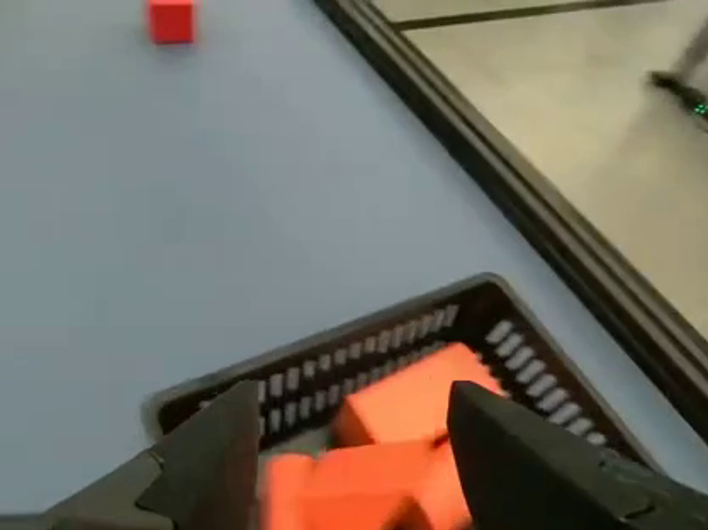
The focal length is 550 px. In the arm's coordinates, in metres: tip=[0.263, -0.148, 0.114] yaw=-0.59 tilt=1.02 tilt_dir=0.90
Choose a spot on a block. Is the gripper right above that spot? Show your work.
Block: pixel (391, 413)
Going straight down, the gripper lands at: (297, 527)
Gap right in the picture ≈ 0.035 m
Gap up in the picture ≈ 0.044 m
Picture right, in the arm's axes = (cos(yaw), sin(yaw)) = (cos(-0.59), sin(-0.59)) = (0.831, -0.556)
Picture up, in the arm's axes = (-sin(yaw), cos(yaw)) = (0.556, 0.831)
Move = gap right × picture right + gap up × picture up = 0.035 × (0.831, -0.556) + 0.044 × (0.556, 0.831) = (0.054, 0.017) m
Goal = tip + move = (0.263, -0.148) + (0.054, 0.017) = (0.317, -0.131) m
Distance to move = √(0.054² + 0.017²) = 0.057 m
Lined up (within 0.02 m)? 0.057 ≥ 0.02, so no
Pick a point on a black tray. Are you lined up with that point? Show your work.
Black tray: pixel (471, 313)
Going straight down, the gripper lands at: (297, 527)
Gap right in the picture ≈ 0.074 m
Gap up in the picture ≈ 0.091 m
Picture right, in the arm's axes = (cos(yaw), sin(yaw)) = (cos(-0.59), sin(-0.59)) = (0.831, -0.556)
Picture up, in the arm's axes = (-sin(yaw), cos(yaw)) = (0.556, 0.831)
Move = gap right × picture right + gap up × picture up = 0.074 × (0.831, -0.556) + 0.091 × (0.556, 0.831) = (0.112, 0.034) m
Goal = tip + move = (0.263, -0.148) + (0.112, 0.034) = (0.375, -0.114) m
Distance to move = √(0.112² + 0.034²) = 0.117 m
Lined up (within 0.02 m)? 0.117 ≥ 0.02, so no
